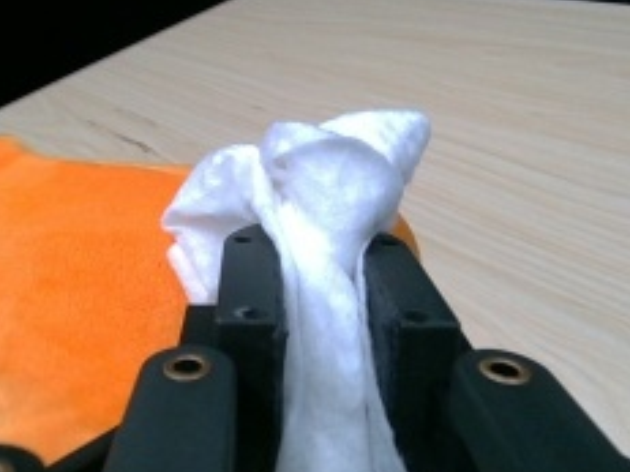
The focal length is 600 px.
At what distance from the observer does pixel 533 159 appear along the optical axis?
0.332m

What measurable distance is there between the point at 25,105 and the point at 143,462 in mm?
528

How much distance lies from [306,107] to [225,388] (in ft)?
1.214

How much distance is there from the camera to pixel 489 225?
294 millimetres

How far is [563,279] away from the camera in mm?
261

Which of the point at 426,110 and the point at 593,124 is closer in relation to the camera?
the point at 593,124

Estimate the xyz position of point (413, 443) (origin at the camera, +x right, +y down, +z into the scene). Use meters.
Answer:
(0.013, 0.027, 0.080)

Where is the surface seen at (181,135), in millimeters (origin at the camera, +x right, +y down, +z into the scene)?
(-96, -72, 414)

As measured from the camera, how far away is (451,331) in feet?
0.249

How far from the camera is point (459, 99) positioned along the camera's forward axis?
1.297ft

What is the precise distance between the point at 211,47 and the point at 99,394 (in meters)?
0.489

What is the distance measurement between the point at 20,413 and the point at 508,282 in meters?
0.214

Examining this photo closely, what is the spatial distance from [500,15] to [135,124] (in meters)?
0.306

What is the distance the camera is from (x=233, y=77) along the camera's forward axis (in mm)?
478

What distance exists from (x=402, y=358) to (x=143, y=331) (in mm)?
57

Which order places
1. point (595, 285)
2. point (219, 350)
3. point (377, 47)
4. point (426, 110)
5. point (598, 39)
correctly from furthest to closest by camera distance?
point (377, 47) → point (598, 39) → point (426, 110) → point (595, 285) → point (219, 350)

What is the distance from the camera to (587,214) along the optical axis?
0.292 metres

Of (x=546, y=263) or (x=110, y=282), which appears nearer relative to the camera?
(x=110, y=282)

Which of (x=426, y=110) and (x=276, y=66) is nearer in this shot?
(x=426, y=110)

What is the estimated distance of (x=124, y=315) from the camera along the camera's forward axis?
4.54 inches

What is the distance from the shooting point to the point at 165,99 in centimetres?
46.6

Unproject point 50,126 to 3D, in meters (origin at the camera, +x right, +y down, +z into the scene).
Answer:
(-0.214, -0.089, 0.458)

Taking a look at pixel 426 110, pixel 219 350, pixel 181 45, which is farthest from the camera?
pixel 181 45
